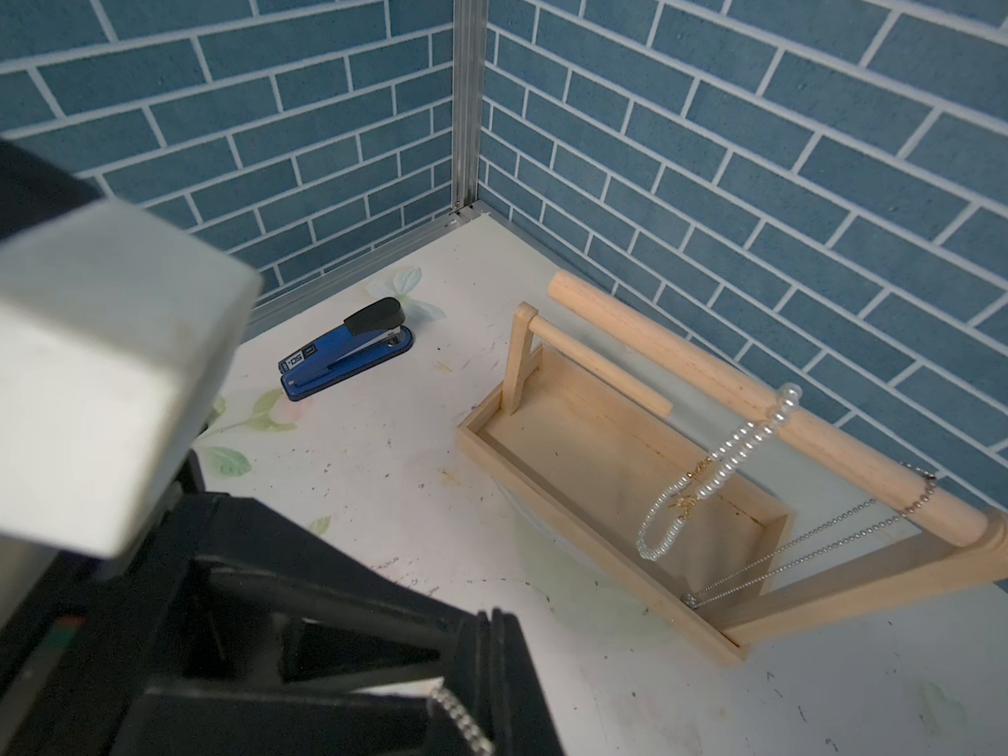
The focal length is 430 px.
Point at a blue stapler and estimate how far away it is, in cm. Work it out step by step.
Position in the image: (369, 339)
Edge pixels: (281, 376), (403, 320)
Size in the image = √((403 − 281)² + (376 − 320)²) = 134 px
Actual size ≈ 14.3 cm
Depth = focal length × actual size ÷ size in the image = 430 × 14.3 ÷ 134 = 45.9 cm
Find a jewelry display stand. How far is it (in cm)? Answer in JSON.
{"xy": [570, 432], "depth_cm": 48.6}
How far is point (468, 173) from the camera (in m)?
0.718
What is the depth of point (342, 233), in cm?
63.9
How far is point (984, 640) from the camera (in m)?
0.404
